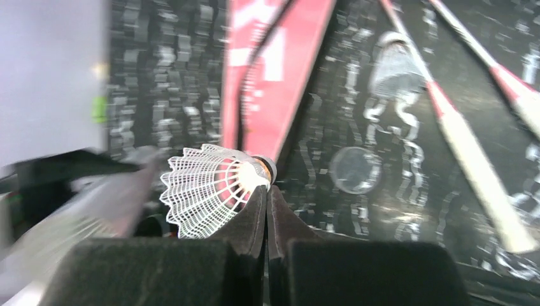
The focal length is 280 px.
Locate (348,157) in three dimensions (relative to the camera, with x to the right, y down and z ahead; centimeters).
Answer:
(11.2, 0.2, 39.5)

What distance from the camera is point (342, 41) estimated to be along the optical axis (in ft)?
1.287

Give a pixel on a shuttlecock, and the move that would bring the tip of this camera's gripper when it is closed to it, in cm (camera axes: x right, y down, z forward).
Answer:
[204,197], offset (-4.1, 0.7, 2.9)

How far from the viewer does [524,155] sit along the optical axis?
0.976 ft

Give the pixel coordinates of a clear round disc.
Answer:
[355,170]

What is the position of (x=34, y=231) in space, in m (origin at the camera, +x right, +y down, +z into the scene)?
(-0.180, 0.058, 0.208)

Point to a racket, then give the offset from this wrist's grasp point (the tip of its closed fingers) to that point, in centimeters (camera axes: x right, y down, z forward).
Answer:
[474, 173], offset (22.8, -0.1, 15.2)

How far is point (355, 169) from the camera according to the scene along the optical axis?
0.391 meters

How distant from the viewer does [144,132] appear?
24.70 inches

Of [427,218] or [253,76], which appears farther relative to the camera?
[253,76]

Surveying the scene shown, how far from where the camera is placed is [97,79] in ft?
2.456

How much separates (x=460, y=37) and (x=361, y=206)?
0.242 meters

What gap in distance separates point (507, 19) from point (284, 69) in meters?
0.270

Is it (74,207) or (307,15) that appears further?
(307,15)

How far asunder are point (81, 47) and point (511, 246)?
933 mm

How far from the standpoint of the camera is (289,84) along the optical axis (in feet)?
1.385

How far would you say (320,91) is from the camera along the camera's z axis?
0.412 metres

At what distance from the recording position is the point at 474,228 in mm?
323

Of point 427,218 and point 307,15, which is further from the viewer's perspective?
point 307,15
